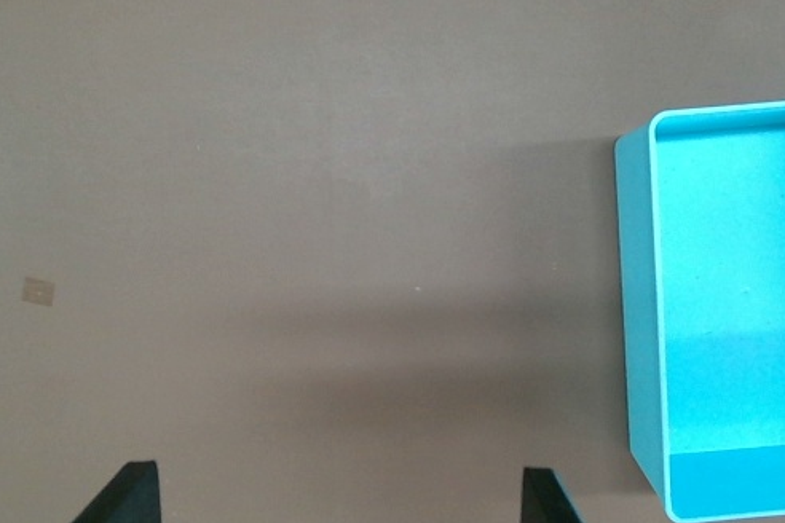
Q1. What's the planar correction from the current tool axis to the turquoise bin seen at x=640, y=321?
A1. right: 8.9 inches; down: 1.4 inches

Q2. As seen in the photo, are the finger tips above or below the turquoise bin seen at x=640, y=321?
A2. below

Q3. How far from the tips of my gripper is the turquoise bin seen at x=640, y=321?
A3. ~16.5 inches

